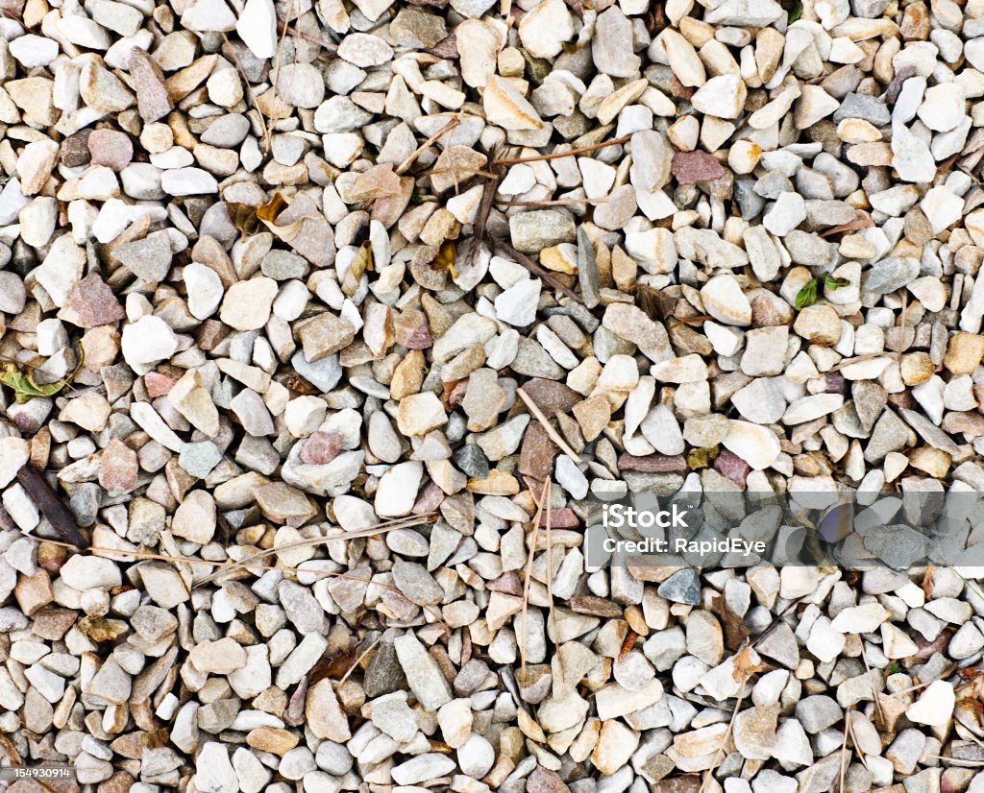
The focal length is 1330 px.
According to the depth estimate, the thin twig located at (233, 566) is 59 centimetres from the camera.
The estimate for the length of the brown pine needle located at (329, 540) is 11 centimetres.
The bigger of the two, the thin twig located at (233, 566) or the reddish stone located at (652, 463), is the thin twig.
